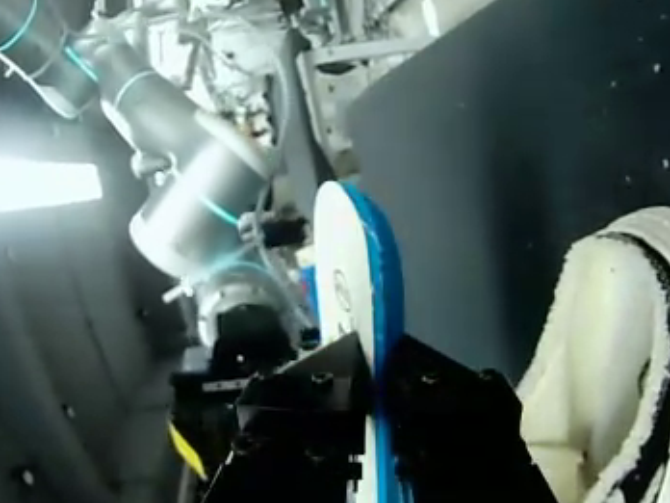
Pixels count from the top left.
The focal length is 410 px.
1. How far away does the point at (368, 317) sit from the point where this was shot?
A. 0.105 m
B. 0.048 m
A
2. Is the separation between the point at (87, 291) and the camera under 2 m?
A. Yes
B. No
B
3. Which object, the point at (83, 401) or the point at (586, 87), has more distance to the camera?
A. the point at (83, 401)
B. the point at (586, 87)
A
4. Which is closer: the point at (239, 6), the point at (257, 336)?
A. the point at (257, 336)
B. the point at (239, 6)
A
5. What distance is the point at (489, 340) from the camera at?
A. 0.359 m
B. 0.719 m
A
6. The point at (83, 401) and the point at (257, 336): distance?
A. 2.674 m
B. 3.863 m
B
